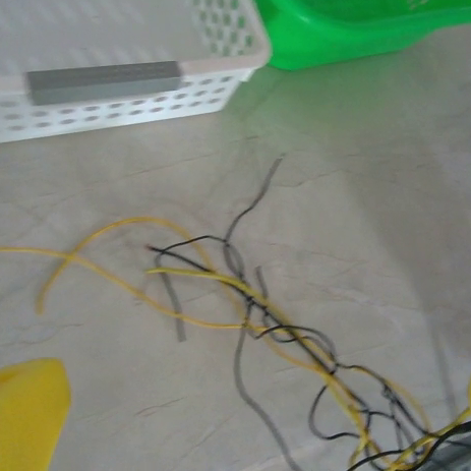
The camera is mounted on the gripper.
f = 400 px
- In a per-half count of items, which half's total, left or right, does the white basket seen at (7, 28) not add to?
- Right
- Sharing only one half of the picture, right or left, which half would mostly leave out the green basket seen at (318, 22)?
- Left
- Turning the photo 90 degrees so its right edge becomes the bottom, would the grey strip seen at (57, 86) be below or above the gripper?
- Above
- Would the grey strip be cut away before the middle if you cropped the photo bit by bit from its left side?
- Yes
